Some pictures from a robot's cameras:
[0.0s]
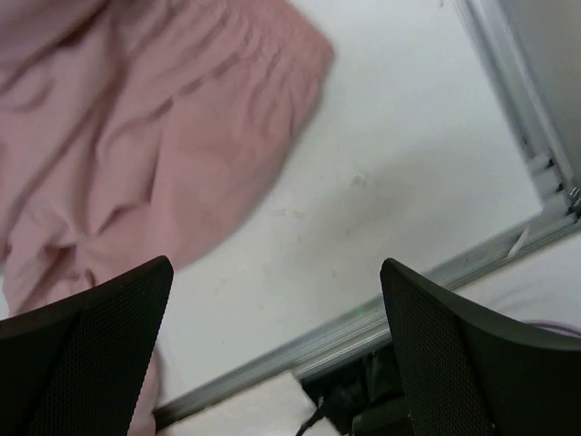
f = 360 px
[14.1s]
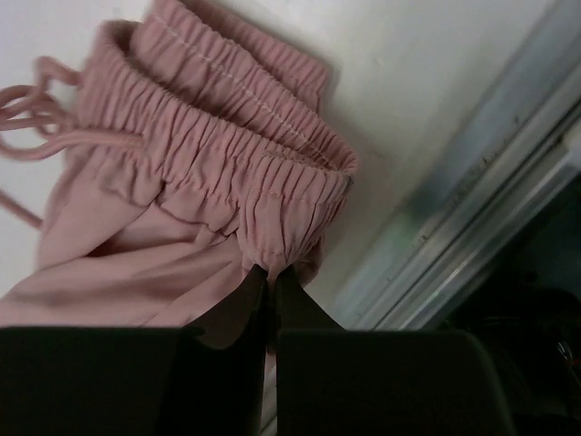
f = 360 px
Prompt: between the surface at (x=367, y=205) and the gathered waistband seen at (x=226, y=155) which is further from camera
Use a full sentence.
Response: Of the surface at (x=367, y=205) and the gathered waistband seen at (x=226, y=155), the more distant from the viewpoint is the surface at (x=367, y=205).

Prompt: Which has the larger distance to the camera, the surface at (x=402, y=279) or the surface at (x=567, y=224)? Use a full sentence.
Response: Comparing the surface at (x=402, y=279) with the surface at (x=567, y=224), the object at greater depth is the surface at (x=402, y=279).

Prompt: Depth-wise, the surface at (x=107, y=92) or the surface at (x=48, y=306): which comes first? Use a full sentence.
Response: In this photo, of the surface at (x=107, y=92) and the surface at (x=48, y=306), the one closer to the camera is the surface at (x=107, y=92).

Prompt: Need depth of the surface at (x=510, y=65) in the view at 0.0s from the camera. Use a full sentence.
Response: Relative to the camera, the surface at (x=510, y=65) in the view at 0.0s sits at a depth of 32.5 cm.

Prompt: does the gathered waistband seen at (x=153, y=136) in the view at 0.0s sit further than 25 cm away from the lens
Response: yes

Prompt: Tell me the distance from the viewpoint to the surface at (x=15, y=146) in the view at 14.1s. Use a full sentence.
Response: The camera sees the surface at (x=15, y=146) in the view at 14.1s at a depth of 19.8 cm.

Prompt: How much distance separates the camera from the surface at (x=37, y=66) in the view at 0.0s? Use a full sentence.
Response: The depth of the surface at (x=37, y=66) in the view at 0.0s is 29.6 cm.

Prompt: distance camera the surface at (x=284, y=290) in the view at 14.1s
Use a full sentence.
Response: The estimated depth of the surface at (x=284, y=290) in the view at 14.1s from the camera is 10.4 cm.

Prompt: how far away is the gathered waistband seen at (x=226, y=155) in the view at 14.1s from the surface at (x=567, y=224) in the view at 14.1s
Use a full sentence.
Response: The surface at (x=567, y=224) in the view at 14.1s and the gathered waistband seen at (x=226, y=155) in the view at 14.1s sit about 15.4 cm from each other.

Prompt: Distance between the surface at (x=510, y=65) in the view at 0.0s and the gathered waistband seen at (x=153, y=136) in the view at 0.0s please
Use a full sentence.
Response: The vector from the surface at (x=510, y=65) in the view at 0.0s to the gathered waistband seen at (x=153, y=136) in the view at 0.0s has a length of 33.1 cm.

